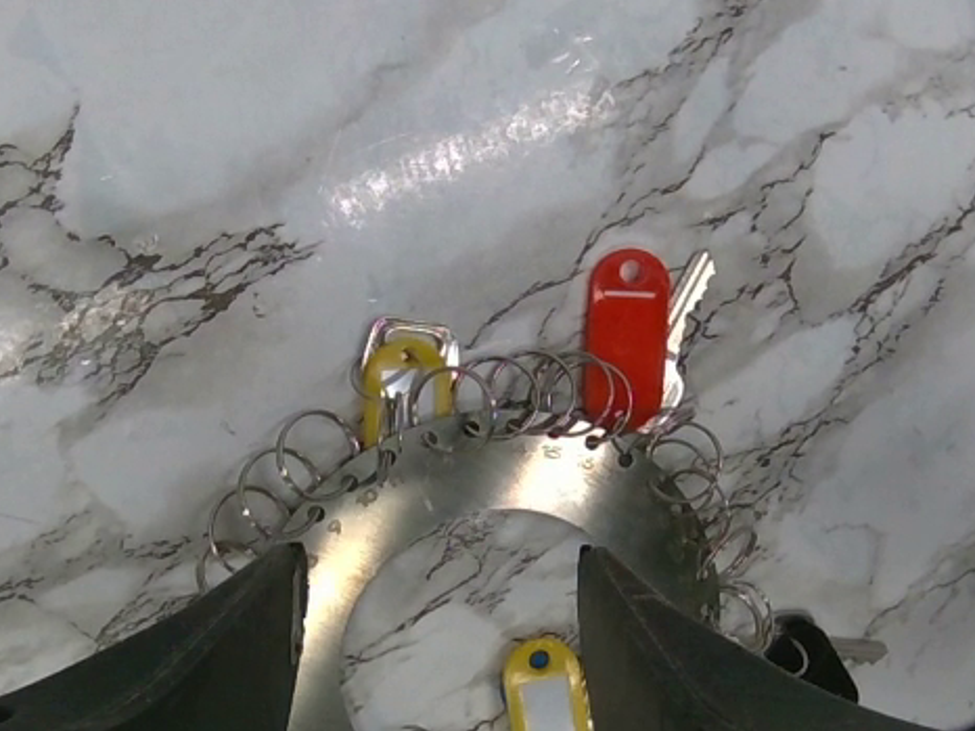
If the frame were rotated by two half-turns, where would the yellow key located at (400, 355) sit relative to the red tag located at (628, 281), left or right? Left
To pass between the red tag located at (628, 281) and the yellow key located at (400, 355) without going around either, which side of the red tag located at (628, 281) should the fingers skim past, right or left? Left
